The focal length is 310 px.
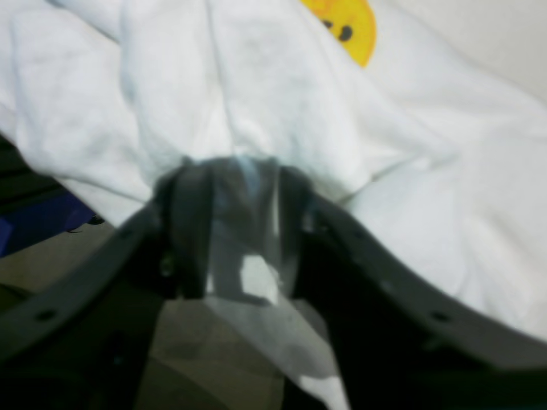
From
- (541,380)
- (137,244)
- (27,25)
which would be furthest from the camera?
(27,25)

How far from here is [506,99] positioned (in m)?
0.119

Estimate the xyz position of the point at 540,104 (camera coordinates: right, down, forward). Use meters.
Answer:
(0.099, -0.037, 0.119)

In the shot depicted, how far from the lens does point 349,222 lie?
82mm

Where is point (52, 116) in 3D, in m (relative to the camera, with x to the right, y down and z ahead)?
(-0.085, -0.034, 0.115)

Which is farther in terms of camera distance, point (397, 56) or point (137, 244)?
point (397, 56)

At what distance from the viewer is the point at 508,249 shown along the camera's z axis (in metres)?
0.133

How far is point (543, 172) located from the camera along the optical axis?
12.8 cm

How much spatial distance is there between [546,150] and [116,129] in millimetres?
168

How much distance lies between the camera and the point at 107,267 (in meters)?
0.066

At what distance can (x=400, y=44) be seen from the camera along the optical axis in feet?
0.386

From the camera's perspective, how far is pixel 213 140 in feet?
0.388

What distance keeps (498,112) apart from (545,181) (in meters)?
0.035

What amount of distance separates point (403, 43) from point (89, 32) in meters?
0.119

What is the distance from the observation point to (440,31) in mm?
116

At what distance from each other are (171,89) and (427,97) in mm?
95

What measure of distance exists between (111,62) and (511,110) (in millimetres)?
153

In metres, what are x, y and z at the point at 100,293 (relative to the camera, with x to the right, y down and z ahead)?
(-0.034, 0.017, 0.060)

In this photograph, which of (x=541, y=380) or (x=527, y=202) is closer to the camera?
(x=541, y=380)

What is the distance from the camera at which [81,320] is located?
0.179 feet

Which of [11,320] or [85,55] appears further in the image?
[85,55]

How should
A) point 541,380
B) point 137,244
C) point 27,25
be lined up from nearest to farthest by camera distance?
1. point 541,380
2. point 137,244
3. point 27,25

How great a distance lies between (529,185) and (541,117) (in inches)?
1.06
